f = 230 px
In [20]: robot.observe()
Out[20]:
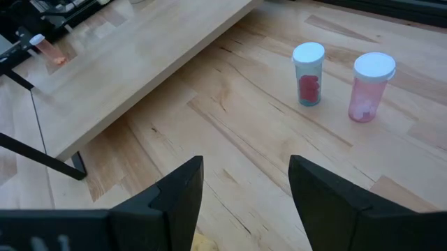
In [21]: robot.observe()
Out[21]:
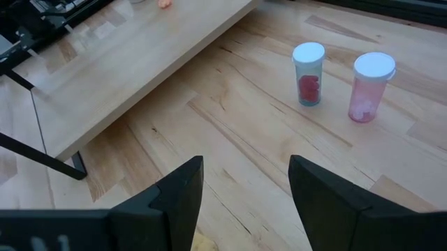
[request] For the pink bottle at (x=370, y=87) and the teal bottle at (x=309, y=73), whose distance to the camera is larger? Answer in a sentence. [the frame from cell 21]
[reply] Measured from the camera, the farther of the pink bottle at (x=370, y=87) and the teal bottle at (x=309, y=73) is the teal bottle.
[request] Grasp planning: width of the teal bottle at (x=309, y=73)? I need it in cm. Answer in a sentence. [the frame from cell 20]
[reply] Side to side, the width of the teal bottle at (x=309, y=73) is about 2.3 cm.
